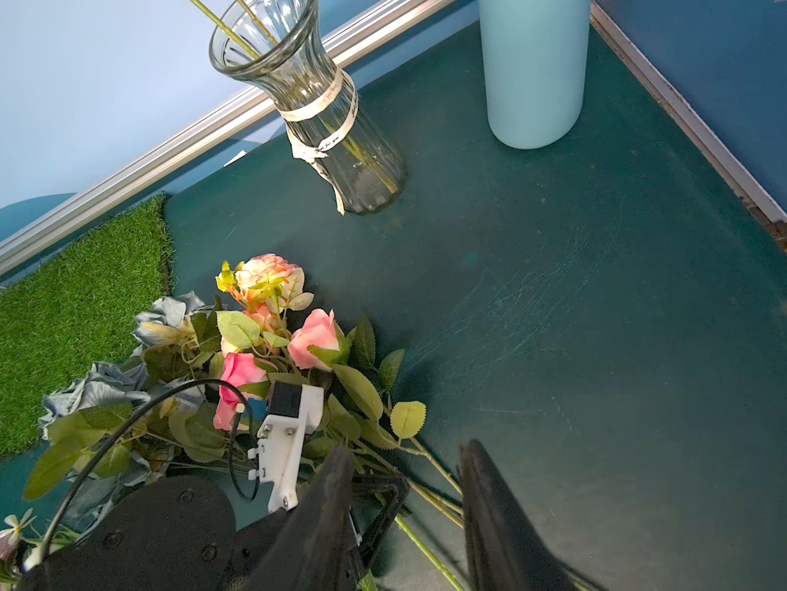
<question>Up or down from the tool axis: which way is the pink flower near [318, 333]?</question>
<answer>Down</answer>
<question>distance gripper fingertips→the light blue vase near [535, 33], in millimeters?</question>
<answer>310 mm</answer>
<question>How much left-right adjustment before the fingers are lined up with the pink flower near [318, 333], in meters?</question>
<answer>0.092 m to the left</answer>
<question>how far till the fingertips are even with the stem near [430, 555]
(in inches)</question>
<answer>3.7 in</answer>
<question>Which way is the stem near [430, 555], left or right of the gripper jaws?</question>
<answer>Right</answer>
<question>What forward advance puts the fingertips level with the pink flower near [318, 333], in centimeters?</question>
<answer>23.0 cm</answer>
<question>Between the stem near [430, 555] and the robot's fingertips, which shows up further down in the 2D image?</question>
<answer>The stem near [430, 555]</answer>
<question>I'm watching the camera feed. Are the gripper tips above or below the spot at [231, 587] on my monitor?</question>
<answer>Above</answer>
